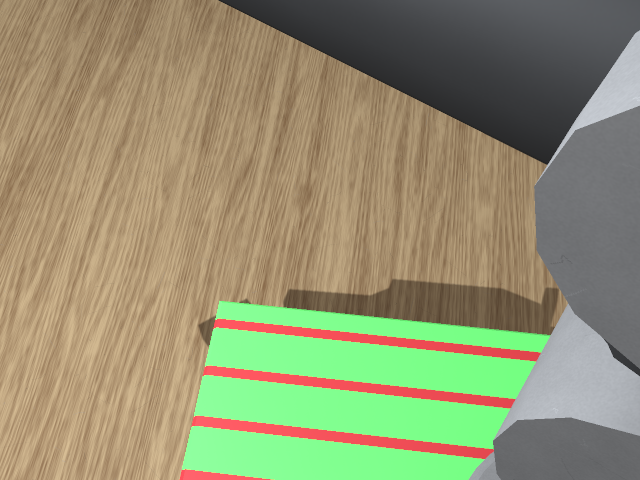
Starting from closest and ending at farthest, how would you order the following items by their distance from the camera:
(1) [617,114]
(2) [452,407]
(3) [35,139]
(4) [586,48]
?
(1) [617,114], (4) [586,48], (2) [452,407], (3) [35,139]

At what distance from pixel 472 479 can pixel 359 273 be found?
0.913m

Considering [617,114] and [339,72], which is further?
[339,72]

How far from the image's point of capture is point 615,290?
19.2 cm

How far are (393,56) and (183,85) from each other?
1.360 m

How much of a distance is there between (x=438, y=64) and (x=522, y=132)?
24mm

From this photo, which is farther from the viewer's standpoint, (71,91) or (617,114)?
(71,91)

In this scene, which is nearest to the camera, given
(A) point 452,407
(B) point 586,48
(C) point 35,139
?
(B) point 586,48

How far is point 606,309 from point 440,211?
1197mm

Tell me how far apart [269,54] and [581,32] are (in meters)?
1.429

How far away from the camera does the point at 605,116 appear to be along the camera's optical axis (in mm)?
162

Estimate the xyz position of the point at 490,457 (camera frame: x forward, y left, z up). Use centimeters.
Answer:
(42.0, -7.5, -9.6)

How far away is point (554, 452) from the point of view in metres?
0.253

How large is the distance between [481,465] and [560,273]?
0.788 ft

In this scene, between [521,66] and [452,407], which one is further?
[452,407]

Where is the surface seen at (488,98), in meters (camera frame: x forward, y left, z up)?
(0.206, -0.036, 0.031)

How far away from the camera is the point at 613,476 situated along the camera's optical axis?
245 mm

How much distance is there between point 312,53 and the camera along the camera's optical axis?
158.4 cm

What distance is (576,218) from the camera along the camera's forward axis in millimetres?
183

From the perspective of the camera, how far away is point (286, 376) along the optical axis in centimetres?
48.1

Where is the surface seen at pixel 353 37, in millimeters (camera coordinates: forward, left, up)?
(226, -8, 48)

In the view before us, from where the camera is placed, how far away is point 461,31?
0.203 meters

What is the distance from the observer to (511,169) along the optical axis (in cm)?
143.3
